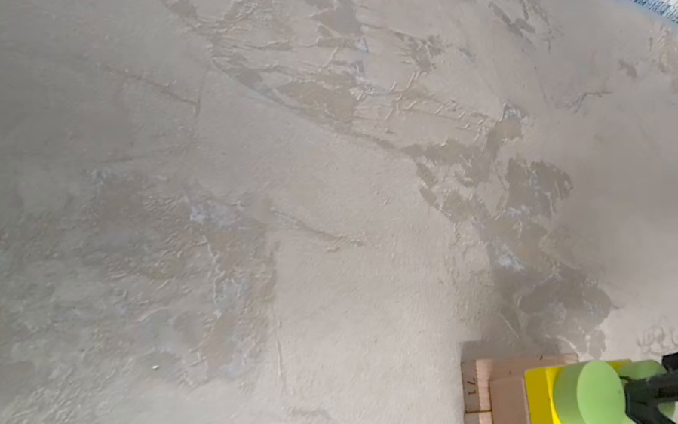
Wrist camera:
What's the length of the vector from point column 632, row 207 to point column 102, row 350?
[A] 13.6 in
[B] 37.9 in
[C] 22.7 in
[D] 63.1 in
A
point column 426, row 25 further from lens than point column 177, row 16
[A] No
[B] Yes
B
which is nearer, point column 279, row 416 or point column 676, row 208
[A] point column 676, row 208
[B] point column 279, row 416
B
Point column 177, row 16 to point column 676, row 208, how far?
[A] 14.9 in
[B] 22.1 in
A
Depth estimate for point column 142, row 244, please.
[A] 14.5 in
[B] 9.1 in
B
